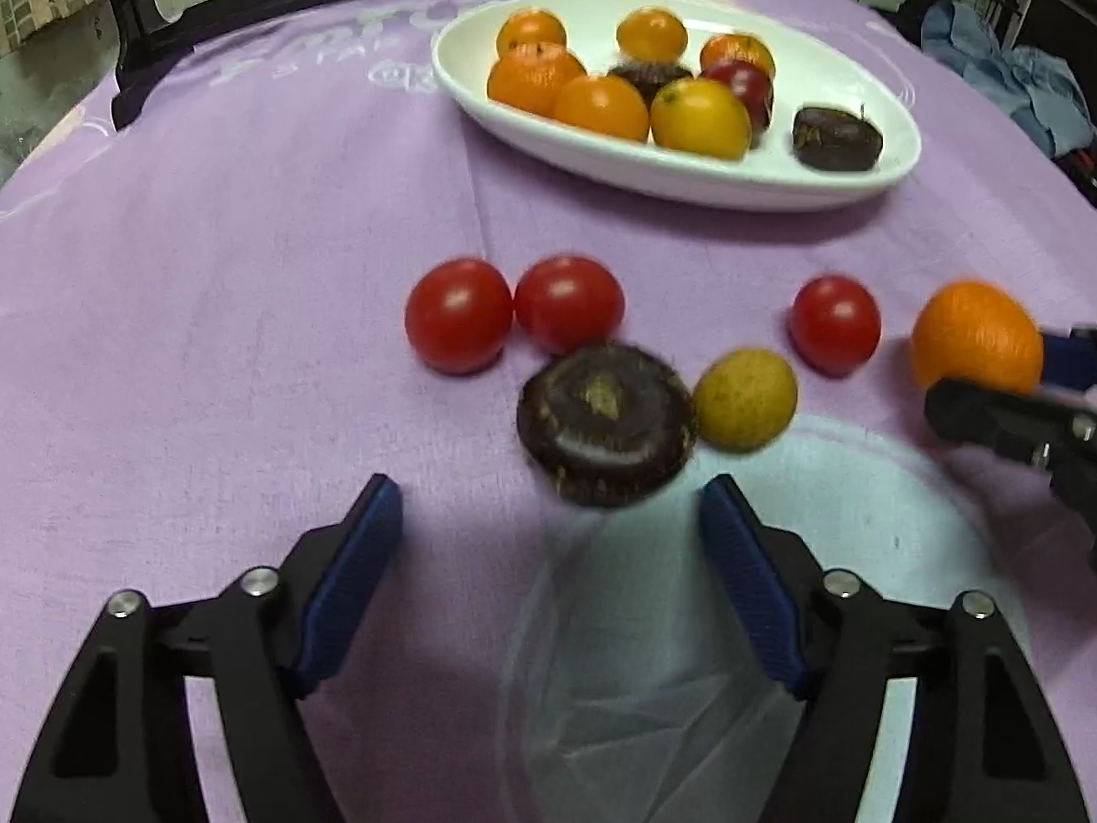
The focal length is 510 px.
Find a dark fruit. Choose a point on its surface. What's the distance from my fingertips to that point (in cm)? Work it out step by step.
Where the fingertips would meet: pixel (548, 479), depth ≈ 13.1 cm
Dark fruit: pixel (607, 421), depth ≈ 11.3 cm
Ahead = object depth - fingertip depth = 11.3 - 13.1 = -1.8 cm
Right of the fingertips ≈ 1.3 cm
Down from the fingertips ≈ -1.8 cm
Distance = √(ahead² + right² + down²) = √((-1.8)² + 1.3² + (-1.8)²) = 2.9 cm
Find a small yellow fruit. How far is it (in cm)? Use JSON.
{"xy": [746, 398], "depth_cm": 11.6}
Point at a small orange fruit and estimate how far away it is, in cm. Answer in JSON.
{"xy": [973, 331], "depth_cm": 10.5}
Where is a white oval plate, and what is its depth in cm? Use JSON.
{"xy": [769, 180], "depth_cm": 14.7}
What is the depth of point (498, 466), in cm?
12.5
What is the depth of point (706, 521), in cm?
11.2
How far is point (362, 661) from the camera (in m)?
0.094
